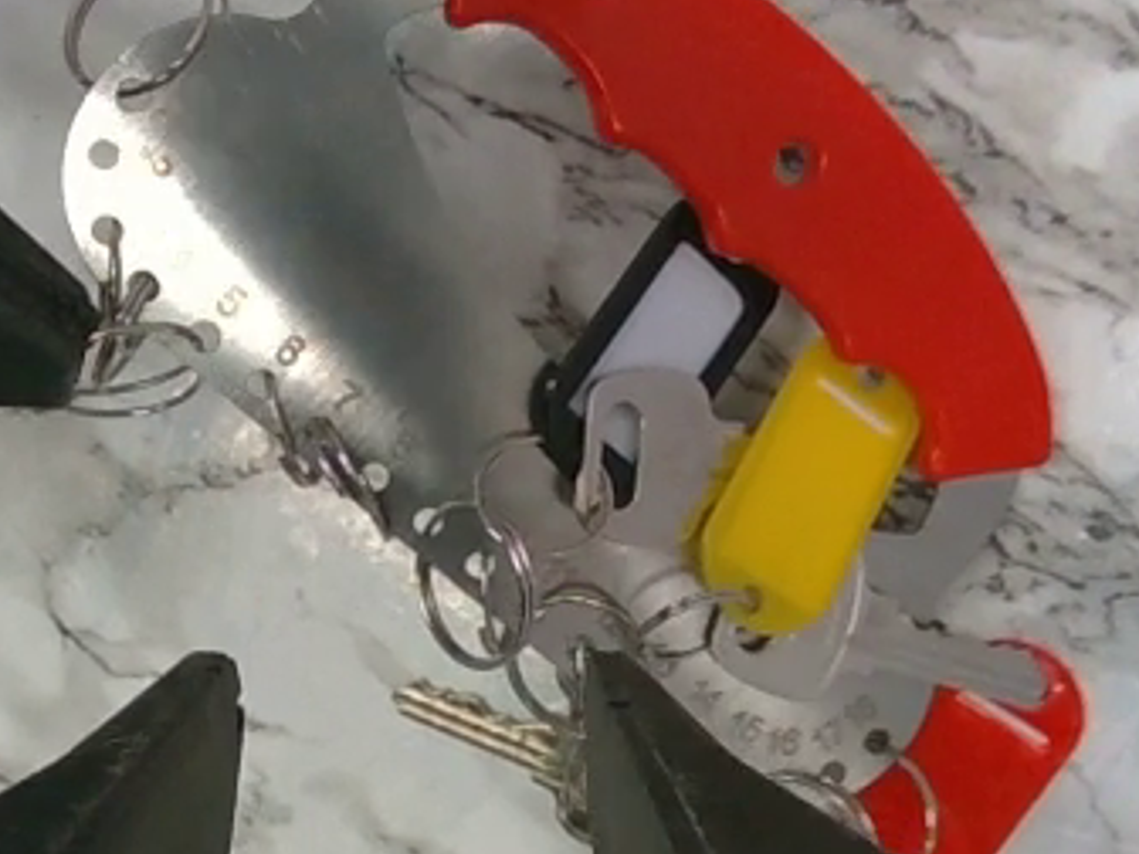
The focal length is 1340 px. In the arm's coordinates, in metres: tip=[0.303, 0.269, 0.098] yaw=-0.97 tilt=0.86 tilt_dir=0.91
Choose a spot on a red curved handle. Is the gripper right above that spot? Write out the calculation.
Red curved handle: at (703, 79)
Where the gripper would land: (522, 626)
Gap right in the picture ~ 0.026 m
Gap up in the picture ~ 0.074 m
Picture right, in the arm's axes = (cos(yaw), sin(yaw)) = (cos(-0.97), sin(-0.97)) = (0.565, -0.825)
Picture up, in the arm's axes = (-sin(yaw), cos(yaw)) = (0.825, 0.565)
Move = gap right * picture right + gap up * picture up = 0.026 * (0.565, -0.825) + 0.074 * (0.825, 0.565) = (0.076, 0.020) m
Target = tip + move = (0.303, 0.269) + (0.076, 0.020) = (0.379, 0.289) m
Distance to move = sqrt(0.076**2 + 0.020**2) = 0.079 m
Lined up (within 0.02 m)? 0.079 >= 0.02, so no
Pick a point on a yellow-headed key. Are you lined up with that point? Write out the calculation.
Yellow-headed key: at (784, 526)
Where the gripper would land: (522, 626)
Gap right in the picture ~ 0.036 m
Gap up in the picture ~ 0.014 m
Picture right, in the arm's axes = (cos(yaw), sin(yaw)) = (cos(-0.97), sin(-0.97)) = (0.565, -0.825)
Picture up, in the arm's axes = (-sin(yaw), cos(yaw)) = (0.825, 0.565)
Move = gap right * picture right + gap up * picture up = 0.036 * (0.565, -0.825) + 0.014 * (0.825, 0.565) = (0.032, -0.022) m
Target = tip + move = (0.303, 0.269) + (0.032, -0.022) = (0.335, 0.247) m
Distance to move = sqrt(0.032**2 + (-0.022)**2) = 0.039 m
Lined up (within 0.02 m)? 0.039 >= 0.02, so no
